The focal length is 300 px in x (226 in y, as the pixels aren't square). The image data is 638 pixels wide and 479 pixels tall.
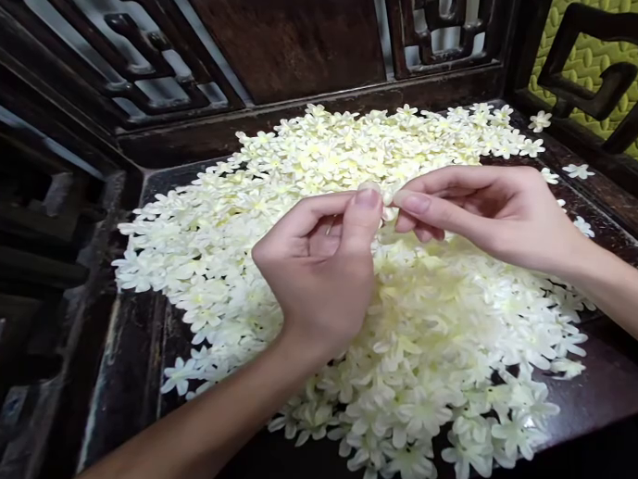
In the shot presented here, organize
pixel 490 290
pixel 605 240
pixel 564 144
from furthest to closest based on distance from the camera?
pixel 564 144
pixel 605 240
pixel 490 290

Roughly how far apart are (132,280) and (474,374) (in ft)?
1.083

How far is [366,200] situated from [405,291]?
0.305 ft

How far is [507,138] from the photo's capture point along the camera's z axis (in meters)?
0.332

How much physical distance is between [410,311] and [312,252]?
3.33 inches

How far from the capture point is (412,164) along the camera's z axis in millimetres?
337

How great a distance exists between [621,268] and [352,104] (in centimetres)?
39.5

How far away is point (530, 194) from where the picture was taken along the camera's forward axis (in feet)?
0.452

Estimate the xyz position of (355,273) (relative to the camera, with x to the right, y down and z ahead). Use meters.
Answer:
(0.020, 0.023, 0.161)

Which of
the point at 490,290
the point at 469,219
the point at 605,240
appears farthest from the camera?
the point at 605,240

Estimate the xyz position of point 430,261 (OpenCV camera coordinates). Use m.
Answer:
(0.082, 0.022, 0.209)

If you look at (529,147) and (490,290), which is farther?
(529,147)

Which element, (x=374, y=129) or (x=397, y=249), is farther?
(x=374, y=129)

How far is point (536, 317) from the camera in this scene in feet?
0.670

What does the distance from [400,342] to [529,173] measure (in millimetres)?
163

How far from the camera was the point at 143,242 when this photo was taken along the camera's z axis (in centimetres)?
38.2

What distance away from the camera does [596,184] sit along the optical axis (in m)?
0.269

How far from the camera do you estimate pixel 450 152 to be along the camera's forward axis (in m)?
0.332

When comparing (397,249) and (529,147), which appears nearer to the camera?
(397,249)

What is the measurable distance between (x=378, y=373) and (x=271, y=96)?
1.337 ft

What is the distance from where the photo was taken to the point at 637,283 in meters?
0.136

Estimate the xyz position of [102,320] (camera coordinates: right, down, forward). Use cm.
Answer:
(-18.9, 9.6, 35.5)

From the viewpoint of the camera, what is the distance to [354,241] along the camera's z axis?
0.542ft
